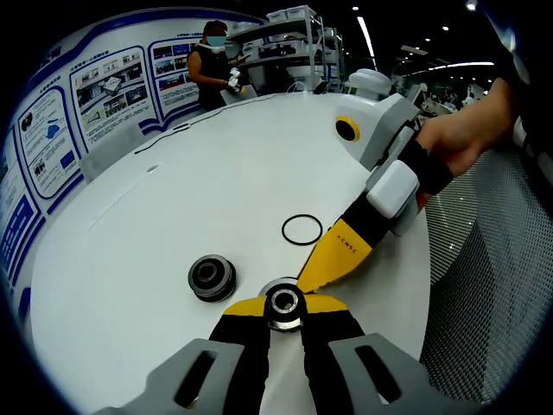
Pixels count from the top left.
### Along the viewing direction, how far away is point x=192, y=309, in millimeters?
135 mm

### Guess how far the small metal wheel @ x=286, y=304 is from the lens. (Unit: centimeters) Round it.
13 cm

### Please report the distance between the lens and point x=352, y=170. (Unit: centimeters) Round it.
28 cm

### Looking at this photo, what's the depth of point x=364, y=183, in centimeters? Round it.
25 cm

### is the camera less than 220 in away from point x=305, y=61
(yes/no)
Yes

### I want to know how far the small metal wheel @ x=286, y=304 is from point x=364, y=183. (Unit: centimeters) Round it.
21 cm

